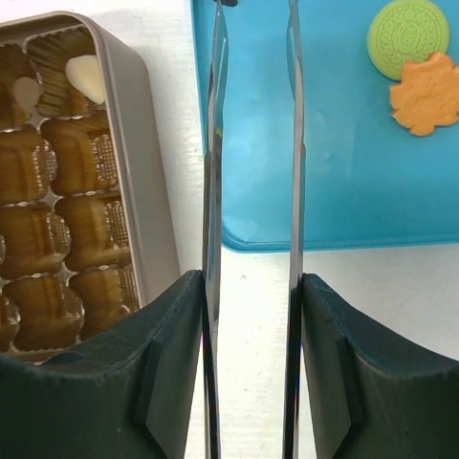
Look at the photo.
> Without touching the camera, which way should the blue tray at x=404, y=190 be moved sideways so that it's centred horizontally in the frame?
left
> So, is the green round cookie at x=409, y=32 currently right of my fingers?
yes
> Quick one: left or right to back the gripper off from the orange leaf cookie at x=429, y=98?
left
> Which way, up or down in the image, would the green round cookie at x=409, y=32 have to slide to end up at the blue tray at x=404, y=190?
down
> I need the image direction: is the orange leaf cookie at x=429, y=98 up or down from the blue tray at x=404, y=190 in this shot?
up
